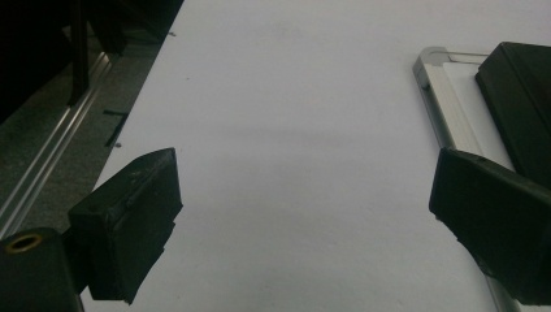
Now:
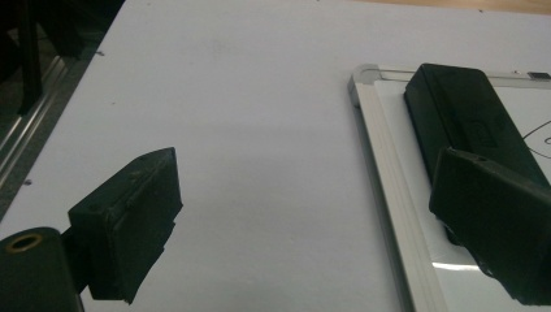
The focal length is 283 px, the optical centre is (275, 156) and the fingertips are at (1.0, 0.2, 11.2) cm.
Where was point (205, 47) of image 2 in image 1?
[269, 31]
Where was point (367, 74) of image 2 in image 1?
[435, 56]
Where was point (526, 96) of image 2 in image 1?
out of view
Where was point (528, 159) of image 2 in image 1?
out of view
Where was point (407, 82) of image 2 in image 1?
[479, 63]
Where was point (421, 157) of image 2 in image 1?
[499, 137]
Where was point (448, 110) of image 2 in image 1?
[533, 87]
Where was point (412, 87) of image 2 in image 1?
[487, 67]
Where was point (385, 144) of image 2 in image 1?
[459, 123]
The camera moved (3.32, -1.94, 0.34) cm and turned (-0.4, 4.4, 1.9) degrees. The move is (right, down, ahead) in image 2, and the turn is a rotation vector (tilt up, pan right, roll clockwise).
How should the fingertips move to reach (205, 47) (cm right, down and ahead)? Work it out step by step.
In image 1: (269, 31)
Lens distortion: small
With the camera's turn undone = (269, 31) rotated by (0.4, -4.4, -1.9) degrees = (243, 29)
Shift in x = 243 - 205 = 38 px
Pixels from centre = 243 - 275 = -32 px
Depth = (focal length · move right - pixels from centre · move ahead) / shift = (283 · 3.32 - (-32) · 0.34) / 38 = (939.56 - (-10.88)) / 38 = 950.44 / 38 = 25.0 cm
Right of the camera = (x - centre x) · depth / focal length = (205 - 275) · 25.0 / 283 = -6.2 cm
Down from the camera = (y - centre y) · depth / focal length = (47 - 156) · 25.0 / 283 = -9.6 cm
Offset = (right, down, depth) - fingertips = (-6.2, -9.6, 25.0) - (1.0, 0.2, 11.2) = (-7.2, -9.8, 13.8) cm
Between the fingers? no
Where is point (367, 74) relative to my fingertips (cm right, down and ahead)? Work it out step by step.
In image 1: (435, 56)
Lens distortion: small
With the camera's turn undone = (435, 56) rotated by (0.4, -4.4, -1.9) degrees = (405, 53)
Shift in x = 405 - 367 = 38 px
Pixels from centre = 405 - 275 = 130 px
Depth = (focal length · move right - pixels from centre · move ahead) / shift = (283 · 3.32 - 130 · 0.34) / 38 = (939.56 - 44.2) / 38 = 895.36 / 38 = 23.6 cm
Right of the camera = (x - centre x) · depth / focal length = (367 - 275) · 23.6 / 283 = 7.7 cm
Down from the camera = (y - centre y) · depth / focal length = (74 - 156) · 23.6 / 283 = -6.8 cm
Offset = (right, down, depth) - fingertips = (7.7, -6.8, 23.6) - (1.0, 0.2, 11.2) = (6.7, -7.0, 12.4) cm
Between the fingers? no
